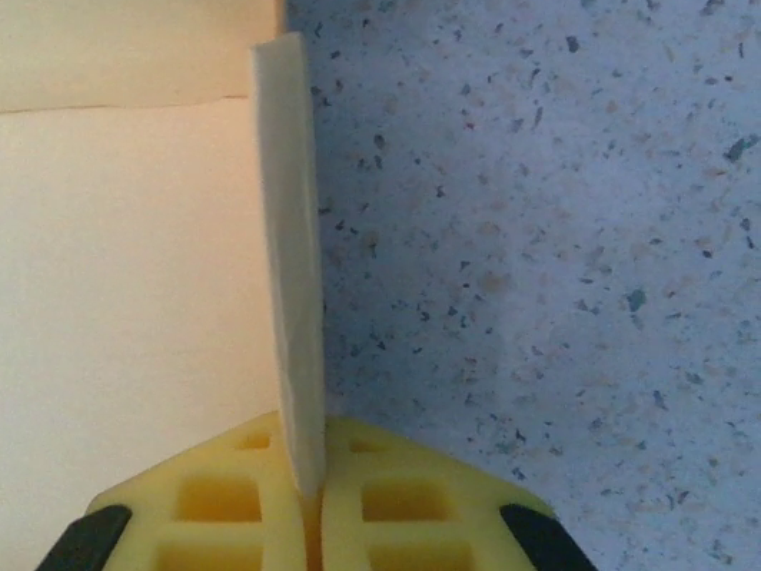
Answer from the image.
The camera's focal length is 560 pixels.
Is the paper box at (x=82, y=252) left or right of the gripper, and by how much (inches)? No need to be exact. 2 inches to the left.
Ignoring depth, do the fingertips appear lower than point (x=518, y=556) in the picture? No.
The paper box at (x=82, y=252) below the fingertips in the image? No.
